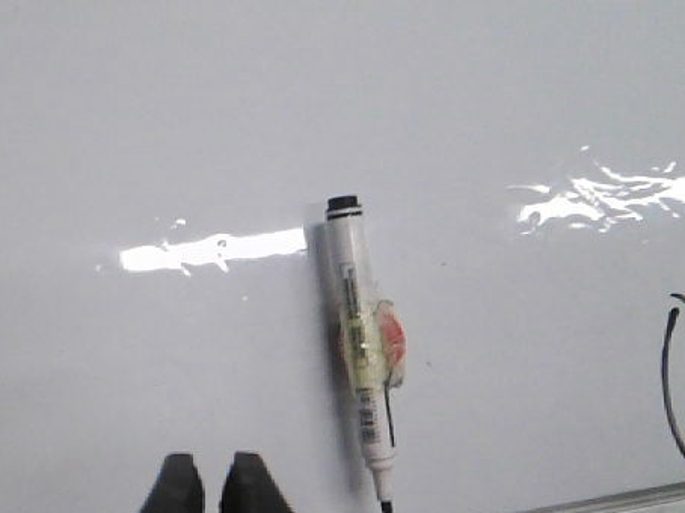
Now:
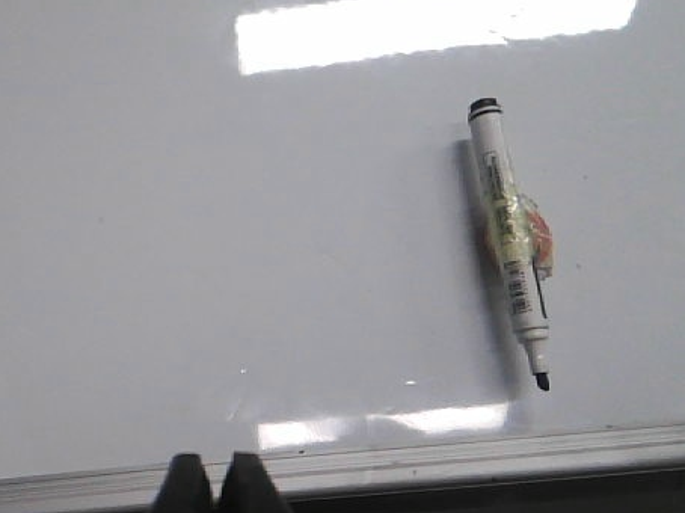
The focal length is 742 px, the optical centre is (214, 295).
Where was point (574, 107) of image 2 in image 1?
[437, 181]
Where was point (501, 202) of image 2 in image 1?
[356, 322]
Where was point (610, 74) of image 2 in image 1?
[478, 139]
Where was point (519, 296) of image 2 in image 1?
[369, 425]
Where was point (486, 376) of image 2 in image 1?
[332, 491]
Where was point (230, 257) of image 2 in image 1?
[60, 376]
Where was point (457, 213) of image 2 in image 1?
[311, 311]
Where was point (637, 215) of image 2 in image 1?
[490, 304]
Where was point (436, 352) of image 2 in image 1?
[285, 466]
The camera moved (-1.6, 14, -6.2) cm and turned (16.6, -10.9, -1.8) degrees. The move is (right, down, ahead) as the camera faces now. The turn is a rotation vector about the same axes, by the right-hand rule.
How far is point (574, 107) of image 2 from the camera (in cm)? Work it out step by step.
Match in image 1: (437, 181)
Lens distortion: small
With the camera's turn undone = (437, 181) rotated by (-16.6, 10.9, 1.8) degrees = (603, 408)
Shift in y = 408 - 107 = 301 px
Pixels from centre = 408 - 295 = 113 px
Depth = (focal length × move down - pixels from centre × move ahead) / shift = (742 × 14 - 113 × (-6.2)) / 301 = (10388 - (-700.6)) / 301 = 11088.6 / 301 = 36.8 cm
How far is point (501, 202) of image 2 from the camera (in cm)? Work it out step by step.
Match in image 1: (356, 322)
Lens distortion: small
With the camera's turn undone = (356, 322) rotated by (-16.6, 10.9, 1.8) degrees = (519, 563)
Shift in y = 563 - 202 = 361 px
Pixels from centre = 563 - 295 = 268 px
Depth = (focal length × move down - pixels from centre × move ahead) / shift = (742 × 14 - 268 × (-6.2)) / 361 = (10388 - (-1661.6)) / 361 = 12049.6 / 361 = 33.4 cm
